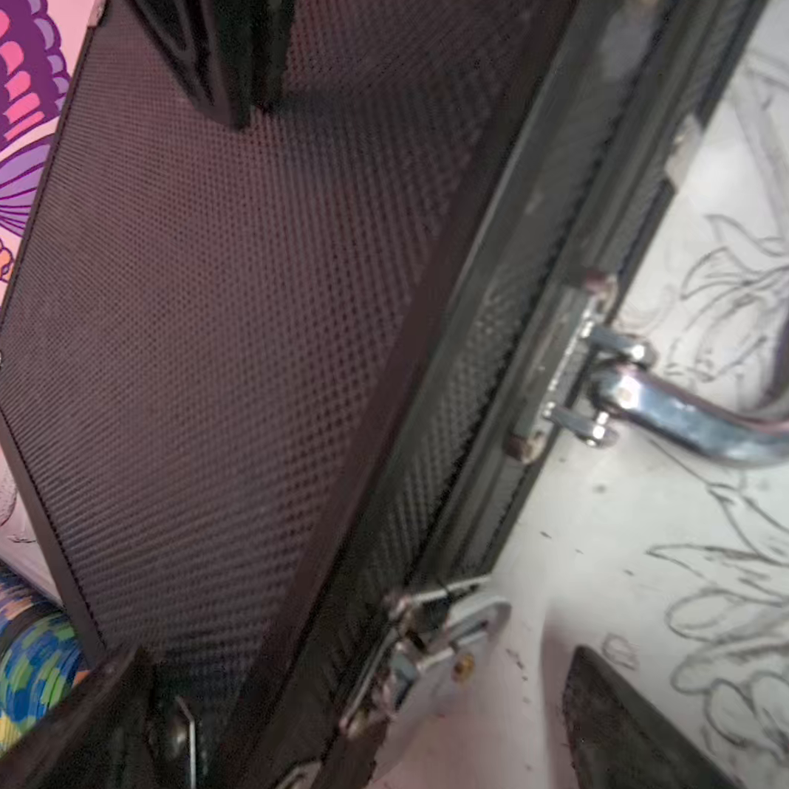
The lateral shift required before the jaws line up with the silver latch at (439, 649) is 0.6 in right.
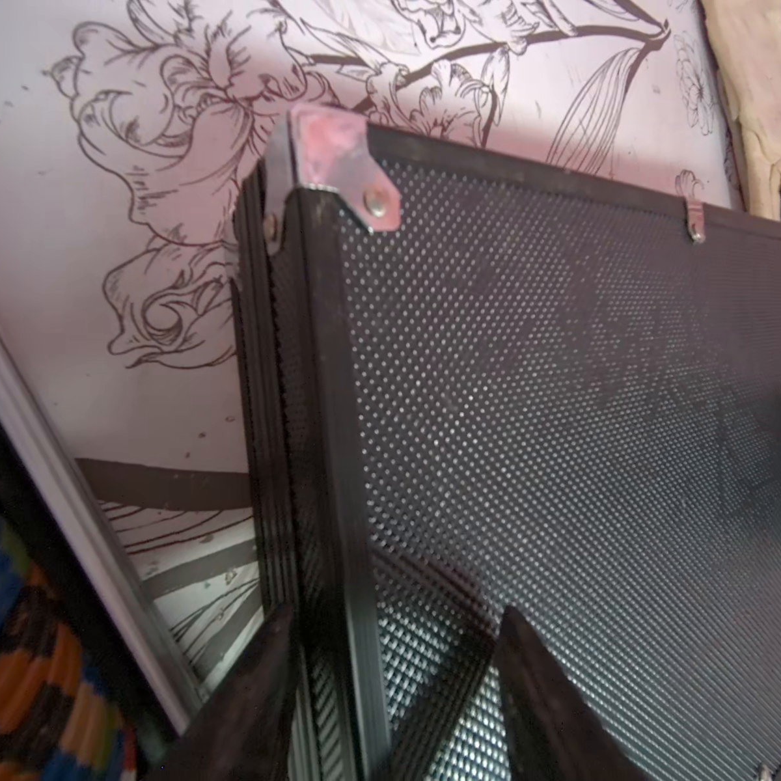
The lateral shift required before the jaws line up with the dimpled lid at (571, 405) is 1.8 in right.
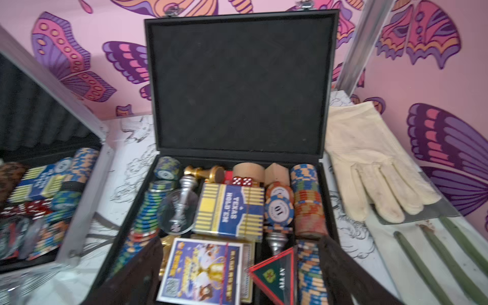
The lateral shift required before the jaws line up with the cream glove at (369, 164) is 8.5 in right.
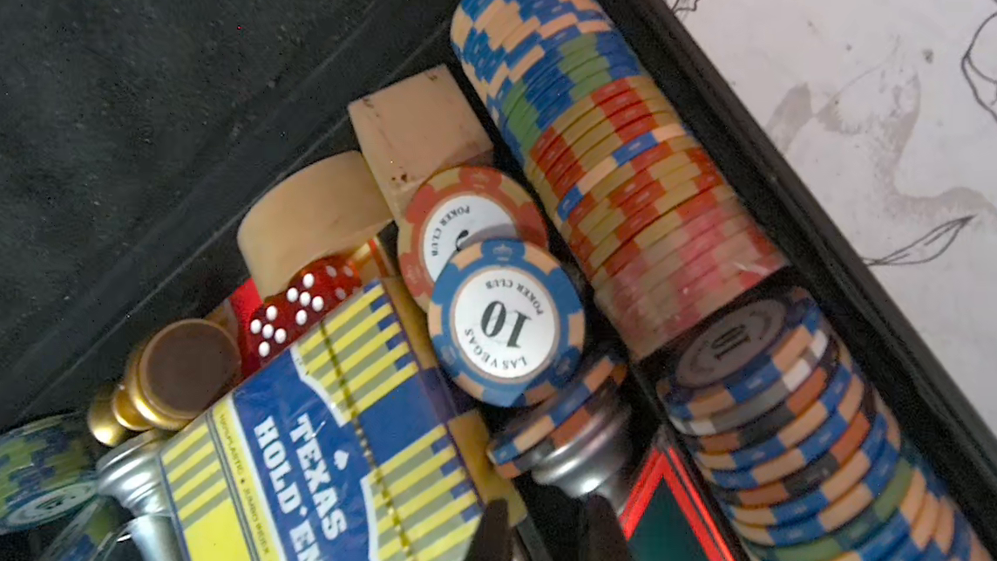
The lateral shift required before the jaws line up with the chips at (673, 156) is 1.1 in right.
